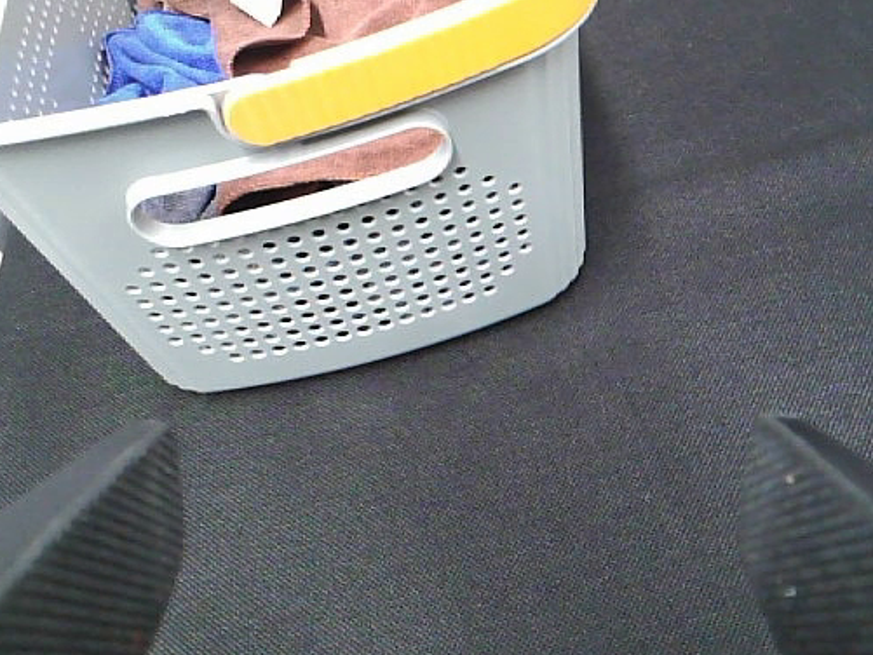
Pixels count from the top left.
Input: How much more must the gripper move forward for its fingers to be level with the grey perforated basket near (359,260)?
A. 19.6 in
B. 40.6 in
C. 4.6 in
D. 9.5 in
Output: D
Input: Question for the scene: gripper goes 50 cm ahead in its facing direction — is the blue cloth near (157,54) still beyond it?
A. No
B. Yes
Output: A
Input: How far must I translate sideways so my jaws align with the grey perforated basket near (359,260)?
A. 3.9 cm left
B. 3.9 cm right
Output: A
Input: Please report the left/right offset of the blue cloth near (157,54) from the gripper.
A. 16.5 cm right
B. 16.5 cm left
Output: B
